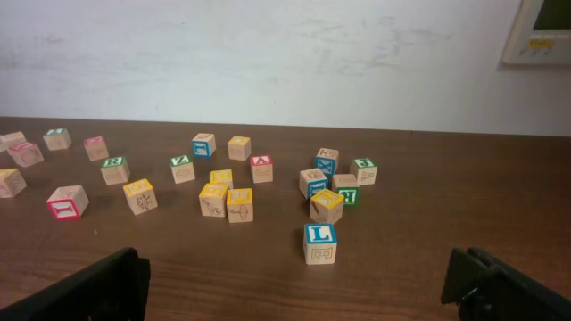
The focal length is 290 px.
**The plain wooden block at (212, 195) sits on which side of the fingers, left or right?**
left

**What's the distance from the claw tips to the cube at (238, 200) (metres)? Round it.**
0.27 m

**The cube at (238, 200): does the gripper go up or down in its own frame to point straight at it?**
down

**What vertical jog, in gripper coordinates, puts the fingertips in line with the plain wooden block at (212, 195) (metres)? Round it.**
down 0.12 m

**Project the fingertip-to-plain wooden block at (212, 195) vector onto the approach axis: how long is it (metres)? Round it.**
0.24 m

